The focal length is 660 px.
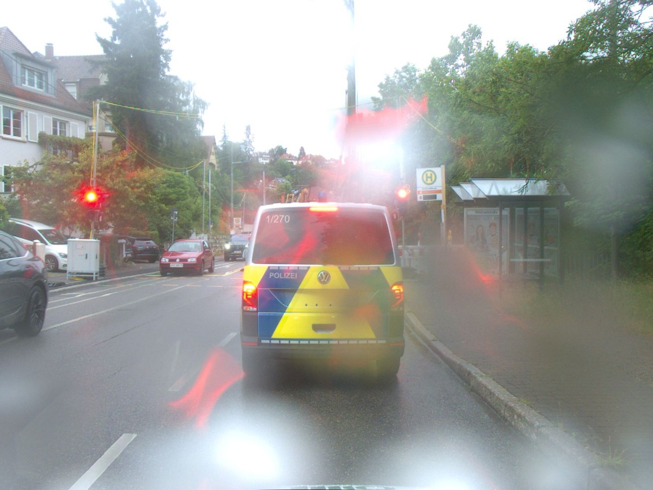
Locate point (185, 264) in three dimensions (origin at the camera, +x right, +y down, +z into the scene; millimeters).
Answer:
(-5683, 766, 26471)

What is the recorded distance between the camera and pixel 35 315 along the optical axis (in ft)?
33.1

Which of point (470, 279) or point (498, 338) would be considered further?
point (470, 279)

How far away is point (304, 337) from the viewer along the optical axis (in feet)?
22.9

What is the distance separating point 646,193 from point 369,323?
15.4m

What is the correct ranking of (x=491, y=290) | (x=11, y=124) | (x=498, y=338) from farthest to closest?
(x=11, y=124) > (x=491, y=290) > (x=498, y=338)

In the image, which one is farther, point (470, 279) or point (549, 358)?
point (470, 279)

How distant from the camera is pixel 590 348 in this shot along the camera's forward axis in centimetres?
908

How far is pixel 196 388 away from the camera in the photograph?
6.86m

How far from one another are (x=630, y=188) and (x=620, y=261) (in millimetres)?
2076

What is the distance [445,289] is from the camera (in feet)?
59.4

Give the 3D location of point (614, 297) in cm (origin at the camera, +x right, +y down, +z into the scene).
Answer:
(557, 96, 1292)

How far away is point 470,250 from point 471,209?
1131mm

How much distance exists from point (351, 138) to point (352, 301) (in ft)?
171

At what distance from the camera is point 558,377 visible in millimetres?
6880

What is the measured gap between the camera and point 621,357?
8.38m

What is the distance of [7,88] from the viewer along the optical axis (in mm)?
34523

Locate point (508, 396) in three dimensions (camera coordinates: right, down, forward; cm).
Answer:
(170, 135, 623)

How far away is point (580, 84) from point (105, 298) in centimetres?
1236

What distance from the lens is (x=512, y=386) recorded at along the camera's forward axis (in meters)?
6.57

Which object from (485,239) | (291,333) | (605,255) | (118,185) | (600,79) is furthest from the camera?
(118,185)

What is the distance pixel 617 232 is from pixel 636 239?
77cm

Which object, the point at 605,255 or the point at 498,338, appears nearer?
the point at 498,338
